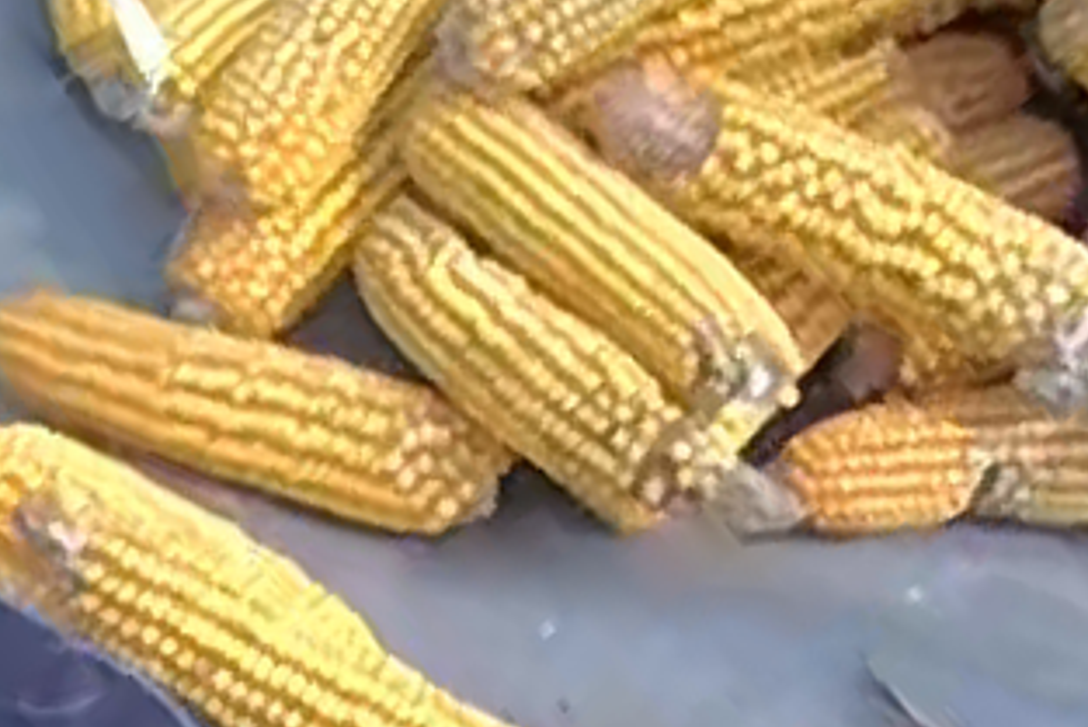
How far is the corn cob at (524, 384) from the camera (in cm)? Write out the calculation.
Edge pixels: (357, 241), (693, 480)
True size ≈ 13.8 cm
Apparent size = sqrt((693 - 357)^2 + (480 - 241)^2) = 412 px
Focal length ≈ 2160 px
Depth = focal length * true size / apparent size = 2160 * 13.8 / 412 = 72.3 cm
